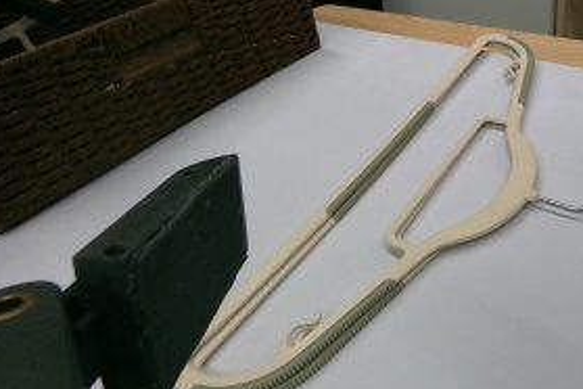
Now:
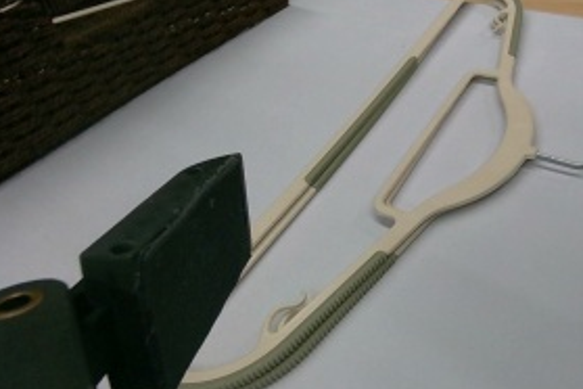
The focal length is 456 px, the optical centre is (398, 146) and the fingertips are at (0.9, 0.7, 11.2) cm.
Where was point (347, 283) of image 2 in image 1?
[358, 306]
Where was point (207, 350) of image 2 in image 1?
[230, 358]
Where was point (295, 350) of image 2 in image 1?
[309, 363]
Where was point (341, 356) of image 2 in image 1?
[350, 371]
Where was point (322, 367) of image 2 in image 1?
[332, 379]
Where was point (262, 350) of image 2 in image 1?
[280, 361]
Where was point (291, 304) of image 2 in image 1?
[307, 322]
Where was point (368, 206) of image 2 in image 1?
[381, 237]
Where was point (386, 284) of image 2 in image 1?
[393, 309]
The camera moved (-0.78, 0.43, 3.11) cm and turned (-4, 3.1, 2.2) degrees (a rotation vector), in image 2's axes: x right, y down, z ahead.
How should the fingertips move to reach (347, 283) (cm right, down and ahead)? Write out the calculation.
Same point in image 1: (358, 306)
Lens distortion: small
Corrected for the turn = (358, 306) rotated by (4, -3.1, -2.2) degrees = (340, 274)
Shift in y = 274 − 283 = -9 px, too small to triangulate
Estimated depth ≈ 22.9 cm
Right of the camera = (x − centre x) × depth / focal length = (347 − 398) × 22.9 / 456 = -2.6 cm
Down from the camera = (y − centre y) × depth / focal length = (283 − 146) × 22.9 / 456 = 6.9 cm
From the fingertips = (right, down, depth) − fingertips = (-2.6, 6.9, 22.9) − (0.9, 0.7, 11.2) = (-3.5, 6.2, 11.7) cm
Would closing now pinch that exact spot? no
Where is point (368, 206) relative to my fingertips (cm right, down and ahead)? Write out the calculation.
Same point in image 1: (381, 237)
Lens distortion: small
Corrected for the turn = (381, 237) rotated by (4, -3.1, -2.2) degrees = (359, 206)
Shift in x = 359 − 368 = -9 px, too small to triangulate
Estimated depth ≈ 27.7 cm
Right of the camera = (x − centre x) × depth / focal length = (368 − 398) × 27.7 / 456 = -1.8 cm
Down from the camera = (y − centre y) × depth / focal length = (206 − 146) × 27.7 / 456 = 3.6 cm
From the fingertips = (right, down, depth) − fingertips = (-1.8, 3.6, 27.7) − (0.9, 0.7, 11.2) = (-2.7, 2.9, 16.5) cm
Would closing now pinch that exact spot? no
